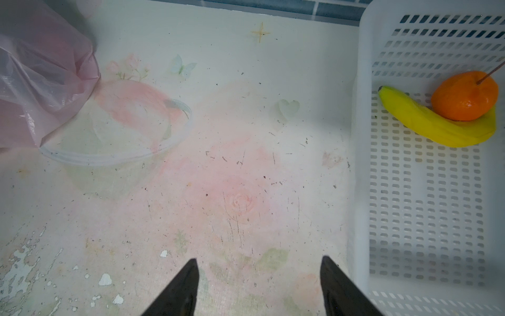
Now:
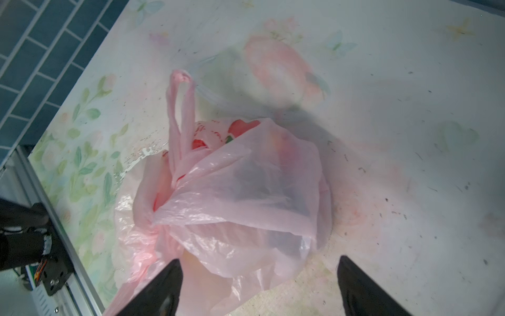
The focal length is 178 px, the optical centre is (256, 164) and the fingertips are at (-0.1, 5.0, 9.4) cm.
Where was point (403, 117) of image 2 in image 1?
[251, 109]
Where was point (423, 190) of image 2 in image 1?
[284, 158]
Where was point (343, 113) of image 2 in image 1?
[208, 123]
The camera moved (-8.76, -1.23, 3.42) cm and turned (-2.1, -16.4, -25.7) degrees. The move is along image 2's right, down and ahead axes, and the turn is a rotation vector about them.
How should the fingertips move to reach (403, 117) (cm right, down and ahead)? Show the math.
In image 1: (251, 109)
Lens distortion: small
Without the rotation = (251, 109) rotated by (2.1, 16.4, 25.7) degrees = (330, 114)
Parallax in x = 330 - 403 = -73 px
Pixels from centre = 330 - 256 = 74 px
Depth = (focal length * move right - pixels from centre * move ahead) / parallax = (178 * (-8.76) - 74 * 3.42) / (-73) = (-1559.28 - 253.08) / (-73) = -1812.36 / (-73) = 24.8 cm
Right of the camera ≈ 20.5 cm
Down from the camera ≈ -6.1 cm
From the fingertips = (right, down, depth) - fingertips = (20.5, -6.1, 24.8) - (-0.1, 5.0, 9.4) = (20.6, -11.1, 15.4) cm
Between the fingers? no
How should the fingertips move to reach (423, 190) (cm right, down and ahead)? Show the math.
In image 1: (284, 158)
Lens distortion: small
Without the rotation = (284, 158) rotated by (2.1, 16.4, 25.7) degrees = (340, 177)
Parallax in x = 340 - 423 = -83 px
Pixels from centre = 340 - 256 = 84 px
Depth = (focal length * move right - pixels from centre * move ahead) / parallax = (178 * (-8.76) - 84 * 3.42) / (-83) = (-1559.28 - 287.28) / (-83) = -1846.56 / (-83) = 22.2 cm
Right of the camera ≈ 20.8 cm
Down from the camera ≈ 3.0 cm
From the fingertips = (right, down, depth) - fingertips = (20.8, 3.0, 22.2) - (-0.1, 5.0, 9.4) = (20.9, -2.0, 12.8) cm
Between the fingers? no
